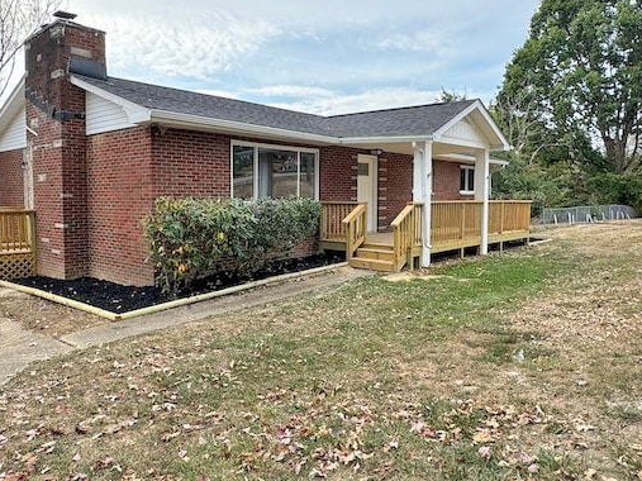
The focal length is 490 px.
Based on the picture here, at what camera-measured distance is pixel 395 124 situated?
11969 millimetres

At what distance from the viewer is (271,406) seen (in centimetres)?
399

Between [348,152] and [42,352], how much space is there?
9.15 metres

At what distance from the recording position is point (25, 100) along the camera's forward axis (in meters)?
10.5

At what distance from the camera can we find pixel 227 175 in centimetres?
979

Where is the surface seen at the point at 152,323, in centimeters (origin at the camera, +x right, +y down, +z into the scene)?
(-233, 115, 668)

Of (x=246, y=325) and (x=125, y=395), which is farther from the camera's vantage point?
(x=246, y=325)

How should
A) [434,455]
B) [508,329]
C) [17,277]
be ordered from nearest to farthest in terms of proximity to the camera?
1. [434,455]
2. [508,329]
3. [17,277]

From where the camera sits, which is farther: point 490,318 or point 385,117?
point 385,117

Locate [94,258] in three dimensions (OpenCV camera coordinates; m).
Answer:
(-4.76, 0.38, 9.99)

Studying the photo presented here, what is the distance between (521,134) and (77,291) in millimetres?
27764

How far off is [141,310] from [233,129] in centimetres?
387

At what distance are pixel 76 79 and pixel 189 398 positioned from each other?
7.87 metres

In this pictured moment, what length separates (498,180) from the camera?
76.9ft

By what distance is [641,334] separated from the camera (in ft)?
18.9

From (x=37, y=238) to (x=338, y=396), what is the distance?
9191 millimetres

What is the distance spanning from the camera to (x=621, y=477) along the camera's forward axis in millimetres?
2952

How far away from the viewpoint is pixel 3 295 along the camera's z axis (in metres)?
8.68

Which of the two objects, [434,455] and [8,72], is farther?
[8,72]

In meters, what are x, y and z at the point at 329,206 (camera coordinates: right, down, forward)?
(0.20, -0.81, 11.76)

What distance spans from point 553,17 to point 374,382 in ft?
121

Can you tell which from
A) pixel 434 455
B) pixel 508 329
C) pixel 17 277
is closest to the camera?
pixel 434 455

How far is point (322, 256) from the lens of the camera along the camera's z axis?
1176 centimetres
